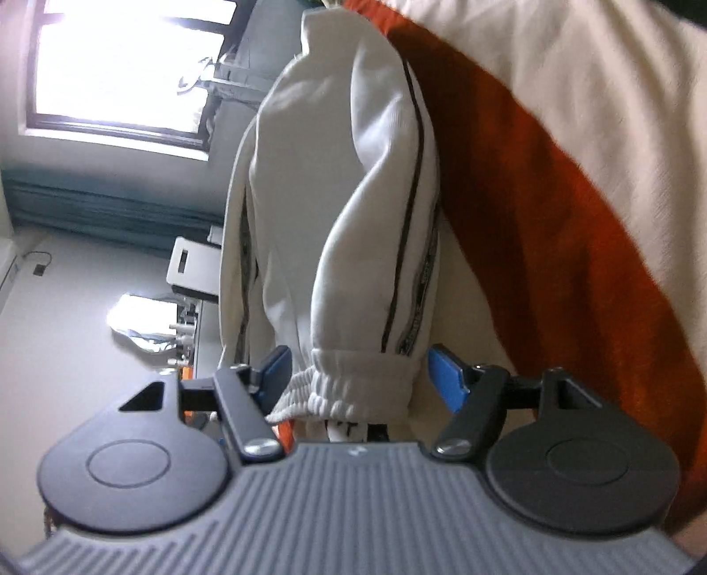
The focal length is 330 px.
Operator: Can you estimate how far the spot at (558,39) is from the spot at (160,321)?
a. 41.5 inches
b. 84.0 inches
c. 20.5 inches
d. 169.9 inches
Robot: b
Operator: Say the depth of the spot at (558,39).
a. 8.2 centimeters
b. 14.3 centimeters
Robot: b
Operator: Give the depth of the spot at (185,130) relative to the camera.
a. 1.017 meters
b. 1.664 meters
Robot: b
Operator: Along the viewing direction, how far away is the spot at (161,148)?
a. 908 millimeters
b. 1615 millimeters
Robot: b
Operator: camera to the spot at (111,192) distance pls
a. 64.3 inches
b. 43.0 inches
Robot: a
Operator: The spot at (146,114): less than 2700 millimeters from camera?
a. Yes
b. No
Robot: a
